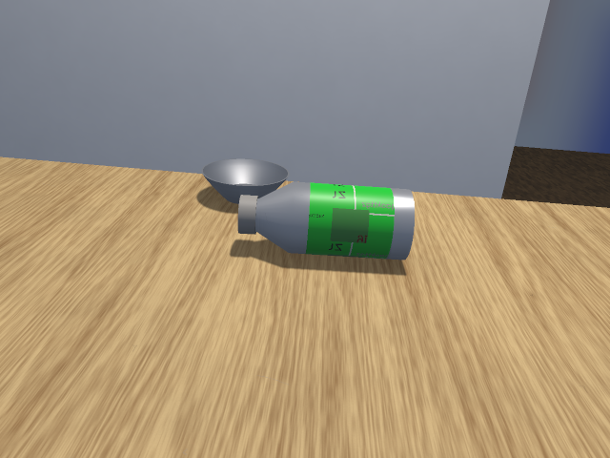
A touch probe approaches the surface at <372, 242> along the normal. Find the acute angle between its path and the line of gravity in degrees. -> 80
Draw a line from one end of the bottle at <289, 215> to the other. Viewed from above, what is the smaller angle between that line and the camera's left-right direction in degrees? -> 0
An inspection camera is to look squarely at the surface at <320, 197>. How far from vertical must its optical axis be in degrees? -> 30
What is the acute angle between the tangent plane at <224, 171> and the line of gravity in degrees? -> 39
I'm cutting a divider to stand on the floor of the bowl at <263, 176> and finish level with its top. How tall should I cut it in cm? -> 2.1
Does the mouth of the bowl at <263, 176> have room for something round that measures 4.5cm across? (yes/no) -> yes
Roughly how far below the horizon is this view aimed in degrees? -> 24
